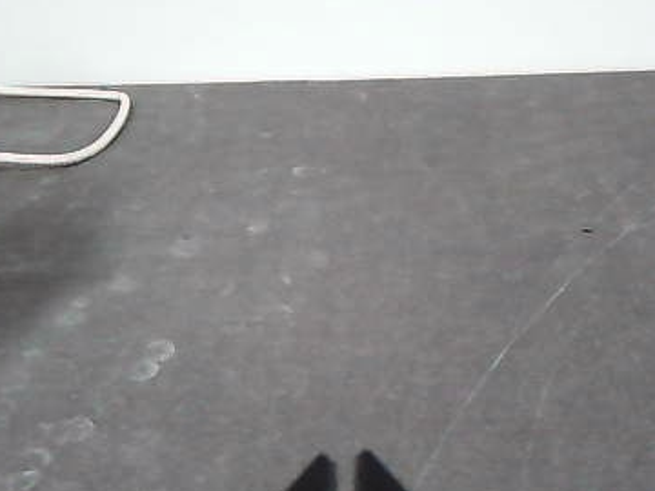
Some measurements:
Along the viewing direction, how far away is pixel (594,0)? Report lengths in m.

0.678

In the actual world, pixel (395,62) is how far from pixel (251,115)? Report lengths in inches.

5.6

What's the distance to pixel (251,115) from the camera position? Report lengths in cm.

64.9

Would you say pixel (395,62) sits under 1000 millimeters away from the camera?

Yes

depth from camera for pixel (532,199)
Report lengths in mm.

496

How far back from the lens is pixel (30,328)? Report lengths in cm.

39.5

